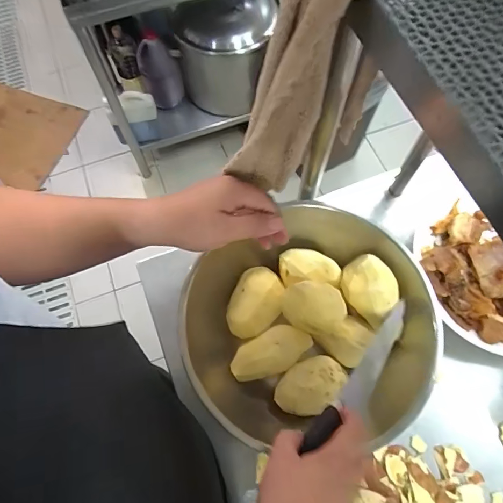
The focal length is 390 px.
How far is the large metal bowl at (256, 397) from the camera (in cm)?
51.0
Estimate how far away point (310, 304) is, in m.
0.453
